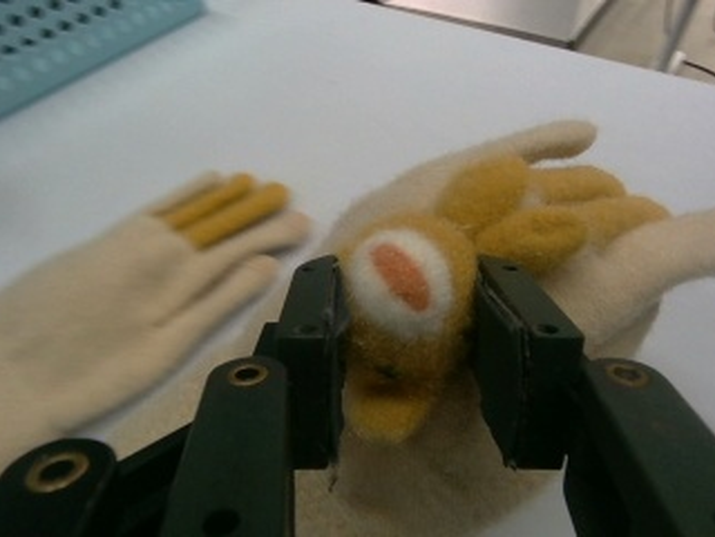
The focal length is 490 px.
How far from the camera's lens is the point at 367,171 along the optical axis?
0.957 feet

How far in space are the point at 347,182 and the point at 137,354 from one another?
14.7 cm

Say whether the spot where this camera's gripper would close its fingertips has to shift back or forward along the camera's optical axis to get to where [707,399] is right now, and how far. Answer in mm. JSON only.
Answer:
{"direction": "forward", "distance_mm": 75}

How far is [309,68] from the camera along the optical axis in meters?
0.379

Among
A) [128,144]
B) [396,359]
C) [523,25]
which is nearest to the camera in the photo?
[396,359]

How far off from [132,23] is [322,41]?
15.7 centimetres

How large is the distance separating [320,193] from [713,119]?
256mm

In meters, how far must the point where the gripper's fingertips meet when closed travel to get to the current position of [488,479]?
0.046

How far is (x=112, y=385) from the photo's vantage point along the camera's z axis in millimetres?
201

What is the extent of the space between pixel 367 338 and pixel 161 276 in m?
0.164

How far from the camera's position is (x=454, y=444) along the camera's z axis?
0.372 ft

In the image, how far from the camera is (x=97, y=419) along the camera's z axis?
0.199 meters

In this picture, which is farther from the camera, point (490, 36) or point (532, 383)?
point (490, 36)

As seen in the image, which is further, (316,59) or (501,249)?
(316,59)

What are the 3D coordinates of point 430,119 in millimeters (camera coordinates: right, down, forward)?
(49, -100, 325)

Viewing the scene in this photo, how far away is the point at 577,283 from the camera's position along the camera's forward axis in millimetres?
119

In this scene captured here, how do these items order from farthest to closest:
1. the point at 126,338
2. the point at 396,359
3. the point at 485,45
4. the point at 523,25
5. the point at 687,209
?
the point at 523,25 > the point at 485,45 > the point at 687,209 > the point at 126,338 > the point at 396,359

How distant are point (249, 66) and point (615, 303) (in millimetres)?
350

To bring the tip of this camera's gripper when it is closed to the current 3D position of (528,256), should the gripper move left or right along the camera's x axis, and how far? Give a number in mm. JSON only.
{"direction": "right", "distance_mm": 30}

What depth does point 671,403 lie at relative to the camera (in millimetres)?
63

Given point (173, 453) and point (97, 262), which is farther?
point (97, 262)

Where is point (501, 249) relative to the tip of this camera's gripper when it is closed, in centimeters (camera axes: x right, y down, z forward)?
(2.5, -1.3, 0.5)

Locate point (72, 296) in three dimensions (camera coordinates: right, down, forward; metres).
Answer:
(-0.129, 0.013, 0.220)

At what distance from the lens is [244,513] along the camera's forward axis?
0.048 metres

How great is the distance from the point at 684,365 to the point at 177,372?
214 millimetres

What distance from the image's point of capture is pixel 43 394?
0.647 ft

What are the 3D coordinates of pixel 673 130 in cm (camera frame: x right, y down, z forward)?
(19.9, -8.7, 30.1)
